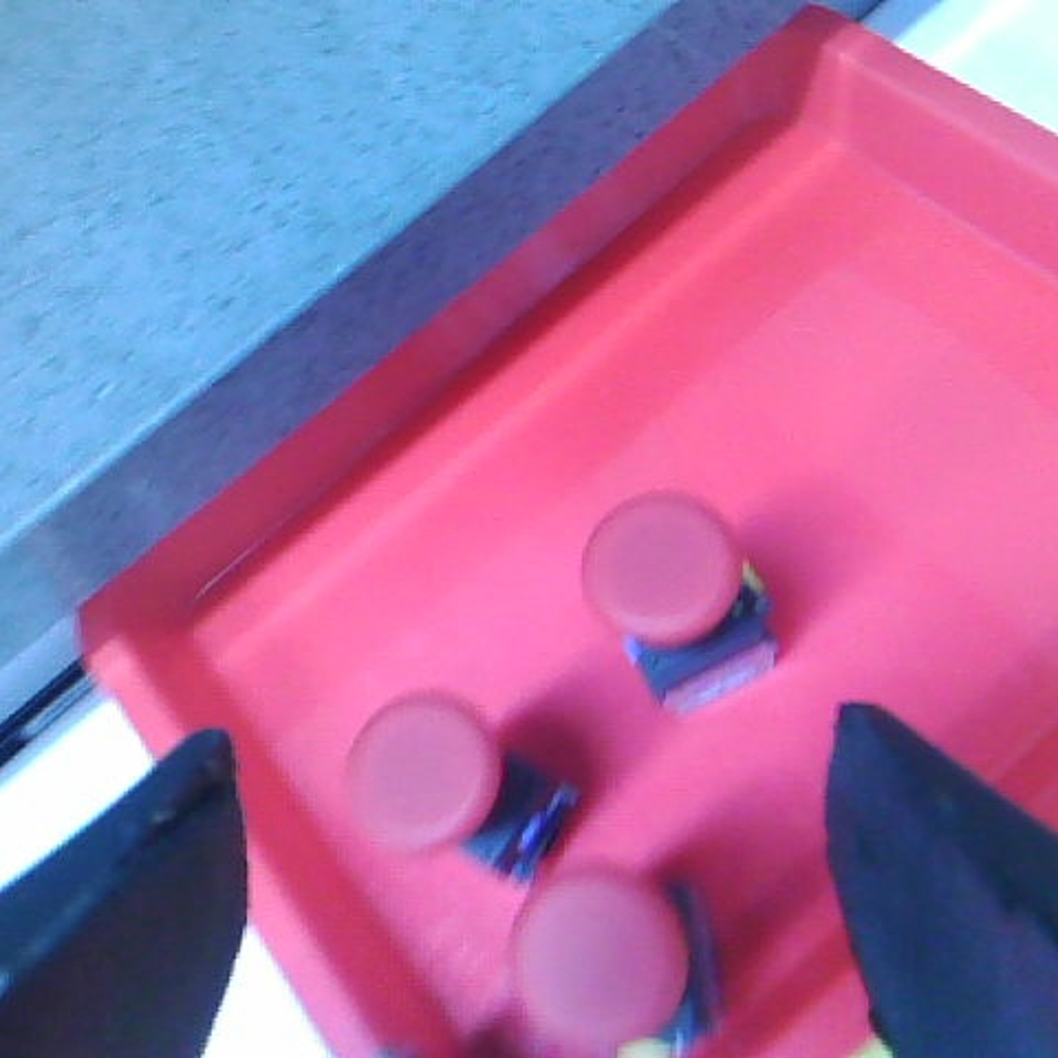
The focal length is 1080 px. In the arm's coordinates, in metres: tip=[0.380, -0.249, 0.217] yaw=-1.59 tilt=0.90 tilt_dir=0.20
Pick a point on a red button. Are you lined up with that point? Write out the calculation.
Red button: at (664, 560)
Spot straight below the gripper: (759, 986)
Offset right in the picture ~ -0.003 m
Offset up in the picture ~ 0.084 m
Picture right, in the arm's axes = (cos(yaw), sin(yaw)) = (cos(-1.59), sin(-1.59)) = (-0.019, -1.000)
Picture up, in the arm's axes = (-sin(yaw), cos(yaw)) = (1.000, -0.019)
Move = offset right * picture right + offset up * picture up = -0.003 * (-0.019, -1.000) + 0.084 * (1.000, -0.019) = (0.084, 0.001) m
New position = tip + move = (0.380, -0.249) + (0.084, 0.001) = (0.464, -0.248) m
Length of the move = sqrt(0.084**2 + 0.001**2) = 0.084 m
Lined up (within 0.02 m)? 0.084 >= 0.02, so no
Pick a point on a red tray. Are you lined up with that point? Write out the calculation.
Red tray: at (889, 325)
Spot straight below the gripper: (759, 986)
Offset right in the picture ~ 0.065 m
Offset up in the picture ~ 0.188 m
Picture right, in the arm's axes = (cos(yaw), sin(yaw)) = (cos(-1.59), sin(-1.59)) = (-0.019, -1.000)
Picture up, in the arm's axes = (-sin(yaw), cos(yaw)) = (1.000, -0.019)
Move = offset right * picture right + offset up * picture up = 0.065 * (-0.019, -1.000) + 0.188 * (1.000, -0.019) = (0.187, -0.069) m
New position = tip + move = (0.380, -0.249) + (0.187, -0.069) = (0.567, -0.318) m
Length of the move = sqrt(0.187**2 + (-0.069)**2) = 0.199 m
Lined up (within 0.02 m)? 0.199 >= 0.02, so no
